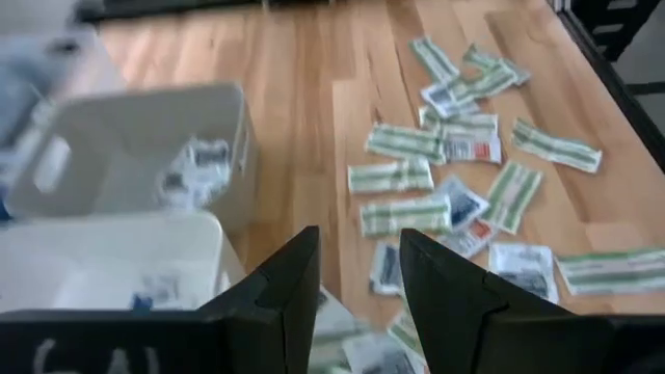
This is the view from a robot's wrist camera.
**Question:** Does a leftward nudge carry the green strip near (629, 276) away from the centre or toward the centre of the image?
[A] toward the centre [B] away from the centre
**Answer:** A

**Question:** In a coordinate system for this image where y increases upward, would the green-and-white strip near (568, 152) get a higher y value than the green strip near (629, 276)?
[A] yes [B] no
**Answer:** A

